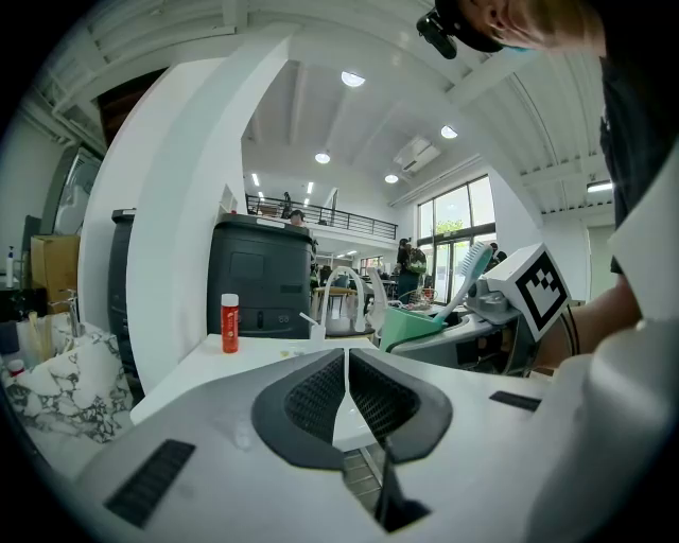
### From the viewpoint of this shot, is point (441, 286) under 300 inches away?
yes

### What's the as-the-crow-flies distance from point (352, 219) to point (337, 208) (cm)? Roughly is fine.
~80 centimeters

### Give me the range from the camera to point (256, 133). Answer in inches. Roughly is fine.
Estimated at 151 inches.

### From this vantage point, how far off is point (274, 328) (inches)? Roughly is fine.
Approximately 29 inches.

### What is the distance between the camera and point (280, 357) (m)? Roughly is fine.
It's roughly 0.52 meters from the lens.

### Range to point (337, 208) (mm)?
That's 6489 millimeters.

